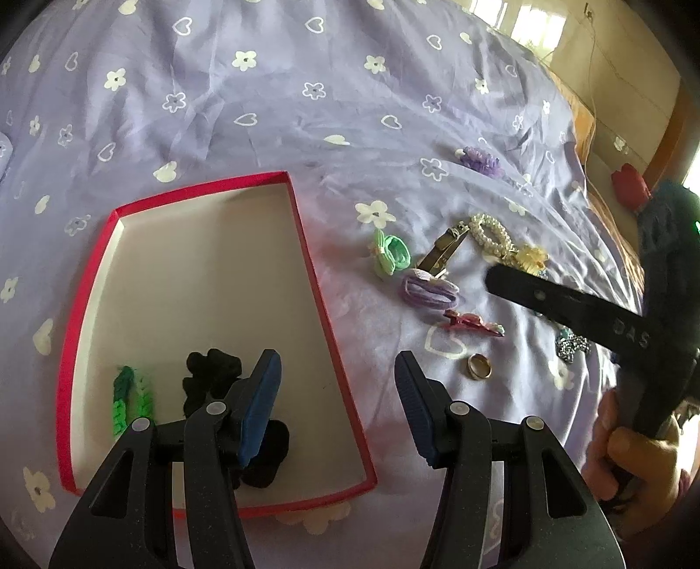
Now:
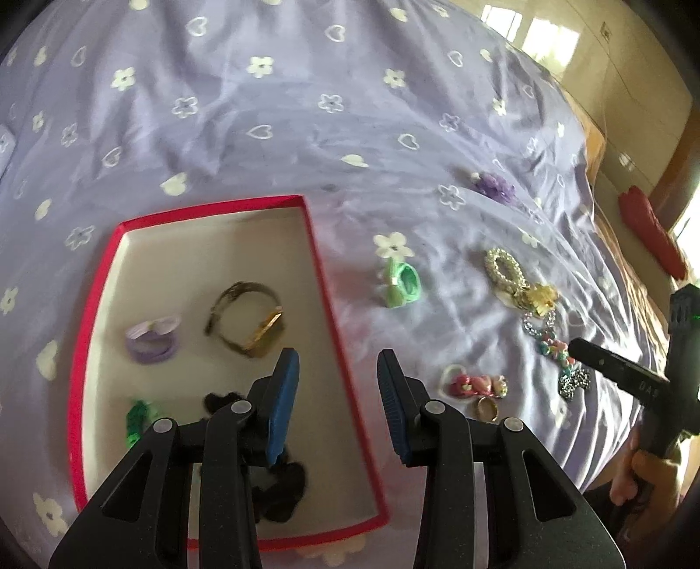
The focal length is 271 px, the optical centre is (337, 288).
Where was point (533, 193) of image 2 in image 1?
[522, 170]
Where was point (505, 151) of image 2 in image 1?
[490, 129]
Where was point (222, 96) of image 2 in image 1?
[210, 90]
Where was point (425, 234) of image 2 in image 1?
[407, 202]
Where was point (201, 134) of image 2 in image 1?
[190, 126]
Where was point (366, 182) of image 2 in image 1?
[348, 158]
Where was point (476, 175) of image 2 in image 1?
[460, 151]
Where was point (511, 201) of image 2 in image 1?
[496, 173]
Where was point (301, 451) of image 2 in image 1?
[282, 409]
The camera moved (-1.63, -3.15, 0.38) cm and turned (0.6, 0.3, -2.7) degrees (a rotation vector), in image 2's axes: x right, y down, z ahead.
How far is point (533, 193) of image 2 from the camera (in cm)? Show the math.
Same point in image 1: (522, 170)
Lens distortion: too large to triangulate
Depth ≈ 49.3 cm
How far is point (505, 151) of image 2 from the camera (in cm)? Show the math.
Same point in image 1: (490, 129)
Lens distortion: too large to triangulate
Depth ≈ 47.4 cm
